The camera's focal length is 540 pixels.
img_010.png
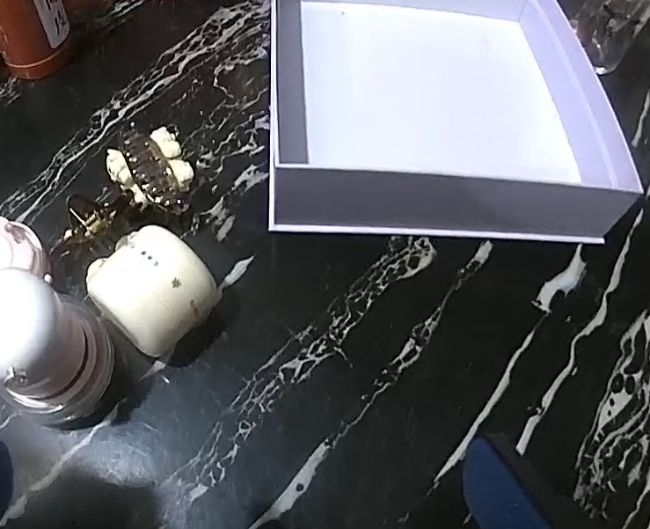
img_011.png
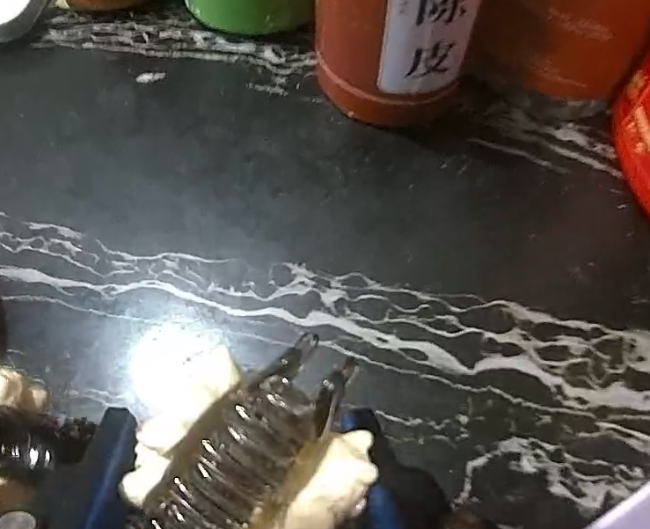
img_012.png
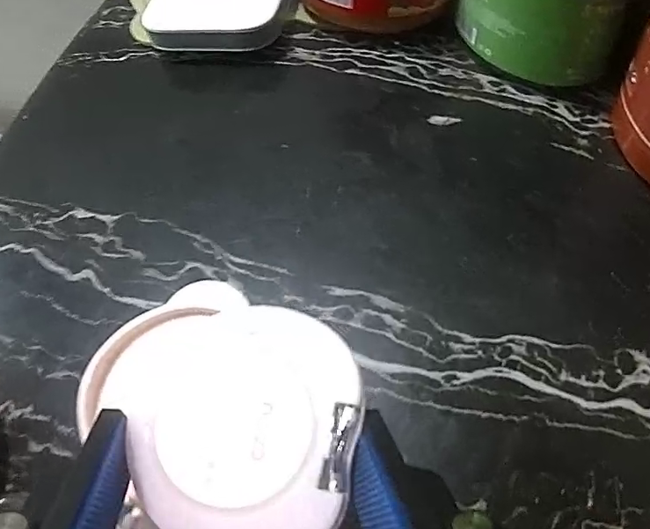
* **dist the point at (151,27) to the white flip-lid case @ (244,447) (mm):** 183
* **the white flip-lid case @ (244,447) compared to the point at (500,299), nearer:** white flip-lid case @ (244,447)
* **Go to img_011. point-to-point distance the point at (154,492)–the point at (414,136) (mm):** 163
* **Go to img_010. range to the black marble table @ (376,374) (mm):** 288
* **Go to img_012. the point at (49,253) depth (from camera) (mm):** 181
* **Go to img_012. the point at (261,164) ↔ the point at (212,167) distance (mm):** 18
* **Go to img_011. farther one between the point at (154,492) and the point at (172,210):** point at (172,210)
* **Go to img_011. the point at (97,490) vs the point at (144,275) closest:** point at (97,490)
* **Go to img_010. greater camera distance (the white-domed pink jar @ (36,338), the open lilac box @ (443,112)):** open lilac box
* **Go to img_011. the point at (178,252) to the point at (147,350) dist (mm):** 37
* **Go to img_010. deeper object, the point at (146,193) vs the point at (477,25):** point at (477,25)
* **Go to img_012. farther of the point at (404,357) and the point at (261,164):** point at (261,164)
